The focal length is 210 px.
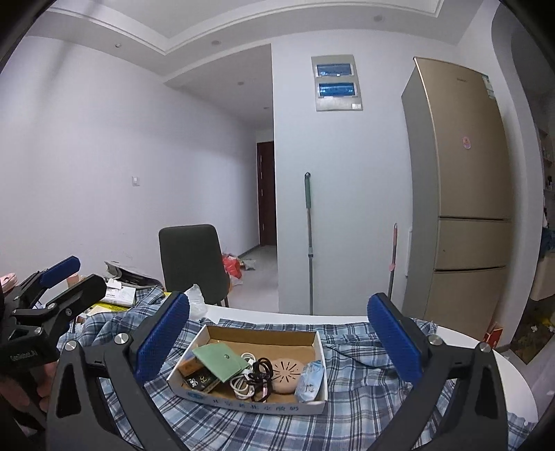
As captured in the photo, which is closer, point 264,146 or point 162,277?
point 162,277

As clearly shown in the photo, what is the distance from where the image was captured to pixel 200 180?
2588 mm

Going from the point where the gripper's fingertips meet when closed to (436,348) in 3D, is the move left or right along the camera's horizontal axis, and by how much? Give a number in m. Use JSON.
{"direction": "right", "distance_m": 0.062}

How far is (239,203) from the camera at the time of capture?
11.942 feet

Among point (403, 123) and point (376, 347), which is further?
point (403, 123)

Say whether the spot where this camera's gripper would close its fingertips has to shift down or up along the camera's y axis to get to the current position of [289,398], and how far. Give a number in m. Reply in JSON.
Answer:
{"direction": "down", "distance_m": 0.228}

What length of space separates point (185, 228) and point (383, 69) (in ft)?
5.724

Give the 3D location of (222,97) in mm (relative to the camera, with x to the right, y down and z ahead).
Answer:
(-750, -1844, 2445)

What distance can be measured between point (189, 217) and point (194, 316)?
213.6 centimetres

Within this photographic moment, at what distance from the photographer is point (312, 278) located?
1.489 m

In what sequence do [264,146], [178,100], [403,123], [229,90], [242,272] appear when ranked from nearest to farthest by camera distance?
1. [403,123]
2. [178,100]
3. [229,90]
4. [242,272]
5. [264,146]

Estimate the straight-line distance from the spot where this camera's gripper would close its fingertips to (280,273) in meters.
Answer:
1.459

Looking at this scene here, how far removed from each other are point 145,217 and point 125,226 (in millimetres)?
256

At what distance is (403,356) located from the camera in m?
0.067

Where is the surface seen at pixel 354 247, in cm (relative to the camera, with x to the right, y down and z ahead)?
(52.5, 10.4, 137.1)

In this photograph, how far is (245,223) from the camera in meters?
3.876

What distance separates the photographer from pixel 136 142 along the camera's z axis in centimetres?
155.3

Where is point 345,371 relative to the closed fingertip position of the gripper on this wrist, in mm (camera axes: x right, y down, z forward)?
(123, 216, 181)

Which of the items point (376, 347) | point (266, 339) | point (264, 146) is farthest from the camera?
point (264, 146)

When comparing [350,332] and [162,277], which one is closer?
[350,332]

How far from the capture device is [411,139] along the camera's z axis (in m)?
1.070

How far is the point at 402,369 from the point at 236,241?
11.762 feet

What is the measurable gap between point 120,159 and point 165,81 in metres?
1.072

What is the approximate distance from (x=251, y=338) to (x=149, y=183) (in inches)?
77.06

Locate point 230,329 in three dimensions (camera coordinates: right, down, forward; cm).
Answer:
(-9.7, 20.6, 41.0)

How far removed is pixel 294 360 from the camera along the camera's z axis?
33.6 centimetres

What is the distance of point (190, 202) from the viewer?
2.436 metres
